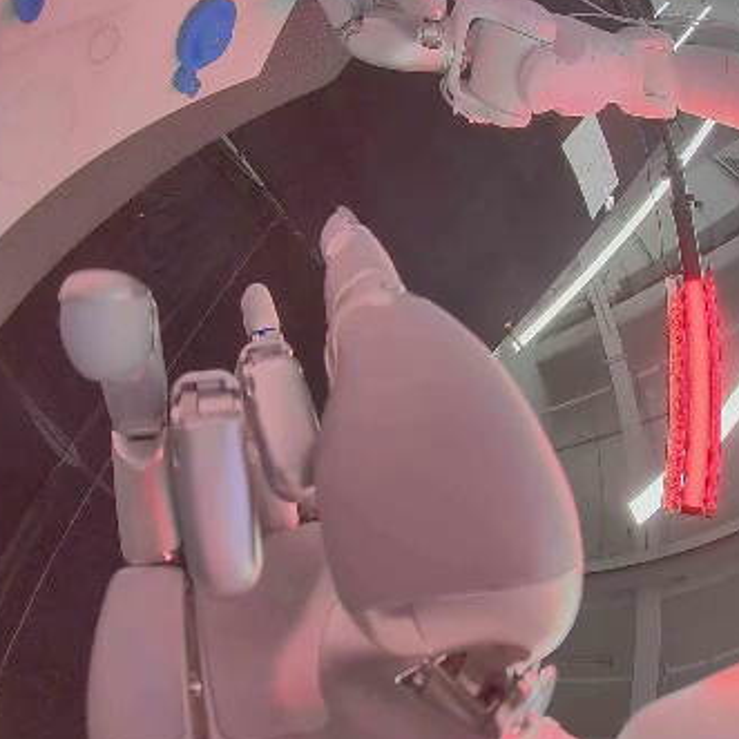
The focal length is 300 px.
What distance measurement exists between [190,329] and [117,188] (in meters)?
0.566

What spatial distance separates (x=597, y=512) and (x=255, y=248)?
2.650m

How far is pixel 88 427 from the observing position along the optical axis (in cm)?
51.6

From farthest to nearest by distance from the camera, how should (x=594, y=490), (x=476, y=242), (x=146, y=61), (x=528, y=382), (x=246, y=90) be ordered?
(x=528, y=382), (x=594, y=490), (x=476, y=242), (x=246, y=90), (x=146, y=61)

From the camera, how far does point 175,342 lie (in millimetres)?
695

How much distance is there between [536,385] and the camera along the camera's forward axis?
8.803 ft

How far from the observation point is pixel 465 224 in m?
0.976

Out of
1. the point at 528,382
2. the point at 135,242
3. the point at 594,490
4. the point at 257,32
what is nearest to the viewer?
the point at 257,32

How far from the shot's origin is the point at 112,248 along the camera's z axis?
0.553 m

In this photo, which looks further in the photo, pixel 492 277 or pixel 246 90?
pixel 492 277

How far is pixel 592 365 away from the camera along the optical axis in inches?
90.17

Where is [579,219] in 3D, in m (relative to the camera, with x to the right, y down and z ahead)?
(0.822, -0.444, 0.949)

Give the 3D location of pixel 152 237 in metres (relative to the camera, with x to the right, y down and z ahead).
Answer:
(-0.575, -0.274, 0.638)

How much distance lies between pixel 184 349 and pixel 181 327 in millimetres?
50

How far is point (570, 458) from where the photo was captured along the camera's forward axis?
2.221 m

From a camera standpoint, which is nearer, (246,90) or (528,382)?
(246,90)

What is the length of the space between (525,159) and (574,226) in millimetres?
299

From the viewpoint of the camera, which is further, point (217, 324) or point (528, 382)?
point (528, 382)

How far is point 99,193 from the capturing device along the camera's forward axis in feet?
0.633

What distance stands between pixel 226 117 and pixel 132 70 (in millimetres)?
225

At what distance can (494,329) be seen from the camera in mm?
1129

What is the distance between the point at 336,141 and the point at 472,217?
50.6 centimetres

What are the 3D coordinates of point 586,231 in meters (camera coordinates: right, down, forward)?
(0.860, -0.416, 0.962)
